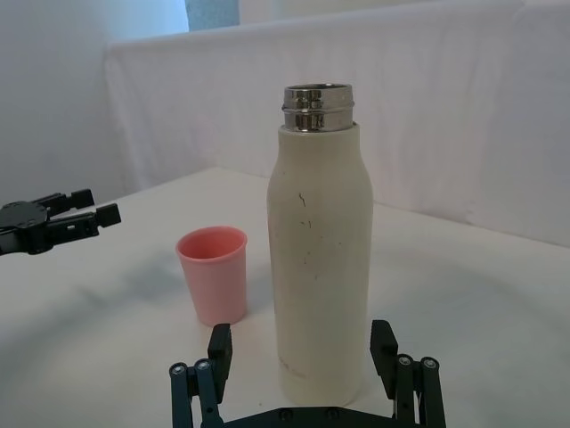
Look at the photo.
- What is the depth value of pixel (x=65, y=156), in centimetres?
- About 94.0 centimetres
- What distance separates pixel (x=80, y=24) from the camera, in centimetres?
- About 89.1 centimetres
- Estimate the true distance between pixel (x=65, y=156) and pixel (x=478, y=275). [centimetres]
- About 100.9 centimetres
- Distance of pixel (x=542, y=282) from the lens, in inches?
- About 15.4 inches
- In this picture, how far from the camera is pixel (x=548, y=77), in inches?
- About 15.8 inches
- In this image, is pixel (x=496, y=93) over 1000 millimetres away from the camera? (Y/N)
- N
